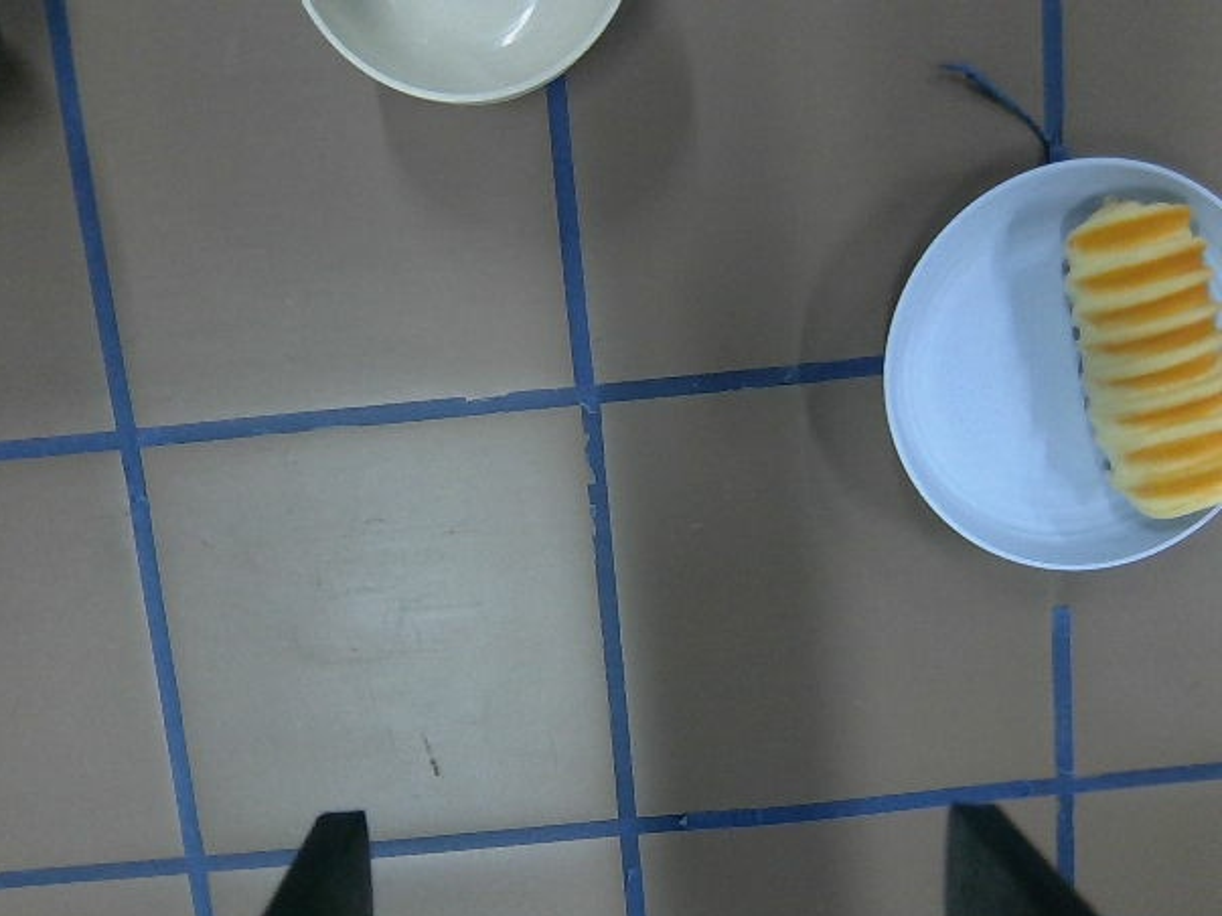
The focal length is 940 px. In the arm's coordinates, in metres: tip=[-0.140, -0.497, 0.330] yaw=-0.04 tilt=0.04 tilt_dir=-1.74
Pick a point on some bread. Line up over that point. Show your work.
Bread: pixel (1154, 353)
Where the gripper would land: (605, 507)
Offset right in the picture ≈ 0.257 m
Offset up in the picture ≈ 0.079 m
Picture right, in the arm's axes = (cos(yaw), sin(yaw)) = (cos(-0.04), sin(-0.04)) = (0.999, -0.040)
Picture up, in the arm's axes = (-sin(yaw), cos(yaw)) = (0.040, 0.999)
Move = offset right · picture right + offset up · picture up = 0.257 · (0.999, -0.040) + 0.079 · (0.040, 0.999) = (0.260, 0.069) m
Target = tip + move = (-0.140, -0.497) + (0.260, 0.069) = (0.120, -0.428) m
Length of the move = √(0.260² + 0.069²) = 0.269 m
Already lined up (within 0.02 m)? 0.269 ≥ 0.02, so no
